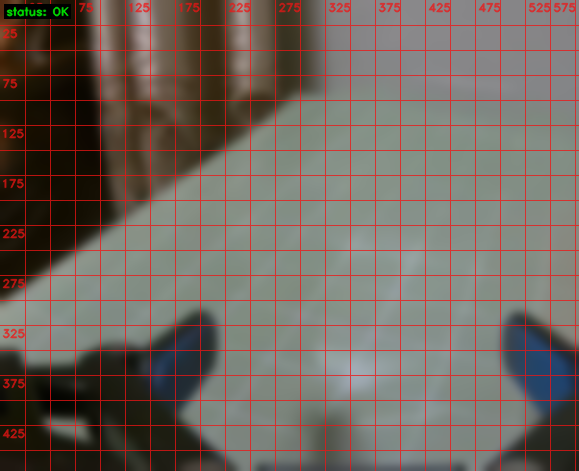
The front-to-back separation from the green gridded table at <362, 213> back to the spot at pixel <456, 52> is 17.9 cm.
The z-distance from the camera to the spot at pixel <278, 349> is 23.8 cm.
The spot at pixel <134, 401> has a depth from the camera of 8.2 cm.
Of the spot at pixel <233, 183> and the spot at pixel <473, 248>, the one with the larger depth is the spot at pixel <233, 183>.
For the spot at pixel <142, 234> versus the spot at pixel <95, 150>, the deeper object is the spot at pixel <95, 150>.
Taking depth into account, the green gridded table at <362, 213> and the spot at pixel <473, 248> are 7.7 cm apart.
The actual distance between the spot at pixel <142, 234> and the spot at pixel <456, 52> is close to 38.1 cm.
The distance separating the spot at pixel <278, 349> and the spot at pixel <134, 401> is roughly 15.9 cm.
